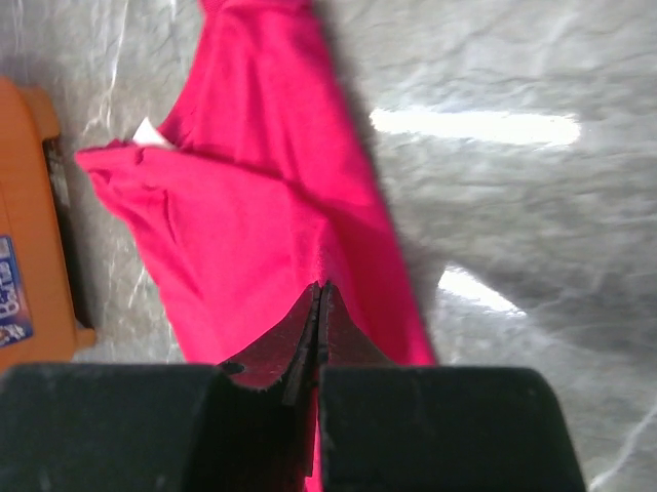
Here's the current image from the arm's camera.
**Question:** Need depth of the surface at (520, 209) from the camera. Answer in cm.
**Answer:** 14.0 cm.

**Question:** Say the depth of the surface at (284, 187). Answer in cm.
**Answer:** 19.4 cm.

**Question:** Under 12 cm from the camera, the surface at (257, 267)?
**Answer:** Nope.

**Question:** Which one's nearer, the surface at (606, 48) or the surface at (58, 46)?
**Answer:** The surface at (606, 48).

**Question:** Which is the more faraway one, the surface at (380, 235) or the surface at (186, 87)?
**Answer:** The surface at (186, 87).

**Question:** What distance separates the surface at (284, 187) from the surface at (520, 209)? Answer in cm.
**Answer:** 10.5 cm.

